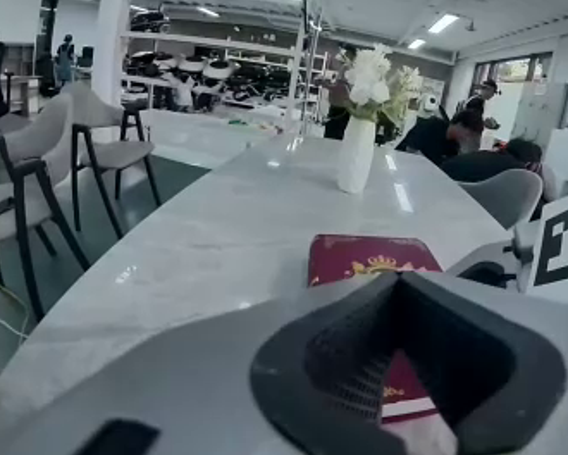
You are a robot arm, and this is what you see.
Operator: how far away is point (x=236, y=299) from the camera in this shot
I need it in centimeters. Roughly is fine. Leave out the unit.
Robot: 33
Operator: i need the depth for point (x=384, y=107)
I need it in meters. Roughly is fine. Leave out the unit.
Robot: 0.43
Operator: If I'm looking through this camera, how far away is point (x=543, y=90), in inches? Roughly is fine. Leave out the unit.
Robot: 69
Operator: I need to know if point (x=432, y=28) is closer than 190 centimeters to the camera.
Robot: no
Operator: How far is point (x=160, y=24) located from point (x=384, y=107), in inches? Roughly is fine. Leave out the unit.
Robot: 118
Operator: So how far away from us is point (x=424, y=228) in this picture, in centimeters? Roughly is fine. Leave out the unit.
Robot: 47
